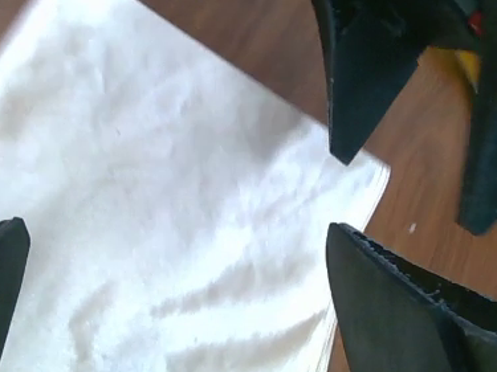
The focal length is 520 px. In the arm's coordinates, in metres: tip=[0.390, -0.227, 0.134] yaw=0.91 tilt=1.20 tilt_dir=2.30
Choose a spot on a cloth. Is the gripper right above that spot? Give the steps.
Cloth: at (178, 195)
Going straight down, the gripper lands at: (81, 268)
Gap right in the image ≈ 0.050 m
Gap up in the image ≈ 0.043 m
Image right, in the arm's axes = (cos(yaw), sin(yaw)) = (cos(0.91), sin(0.91)) = (0.614, 0.790)
Image up, in the arm's axes = (-sin(yaw), cos(yaw)) = (-0.790, 0.614)
Move = gap right × image right + gap up × image up = 0.050 × (0.614, 0.790) + 0.043 × (-0.790, 0.614) = (-0.003, 0.066) m
Target = tip + move = (0.390, -0.227) + (-0.003, 0.066) = (0.387, -0.161) m
Length of the move = √((-0.003)² + 0.066²) = 0.066 m
Lined up (within 0.02 m)? 0.066 ≥ 0.02, so no
